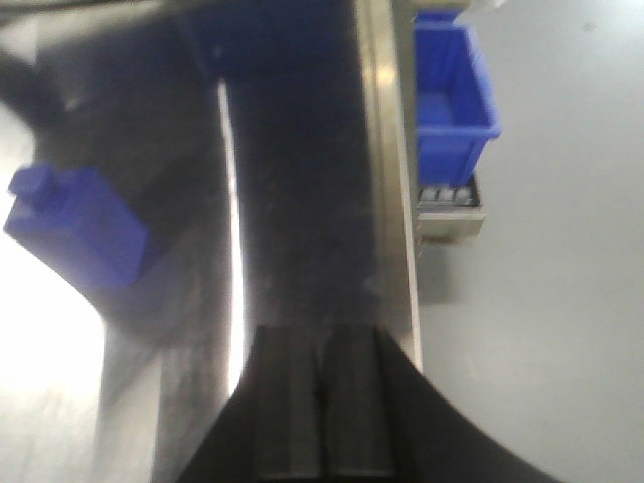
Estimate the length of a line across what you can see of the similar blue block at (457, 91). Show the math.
True size ≈ 38.3 cm
Opposite edges: (456, 25), (460, 185)
Size in pixels = √((460 − 456)² + (185 − 25)²) = 160 px
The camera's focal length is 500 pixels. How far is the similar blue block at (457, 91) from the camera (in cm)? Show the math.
Depth = focal length × true size ÷ size in pixels = 500 × 38.3 ÷ 160 = 119.7 cm
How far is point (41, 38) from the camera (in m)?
0.513
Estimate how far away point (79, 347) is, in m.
0.299
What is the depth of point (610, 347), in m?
1.088
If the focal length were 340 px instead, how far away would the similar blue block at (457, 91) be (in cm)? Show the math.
Depth = focal length × true size ÷ size in pixels = 340 × 38.3 ÷ 160 = 81.4 cm
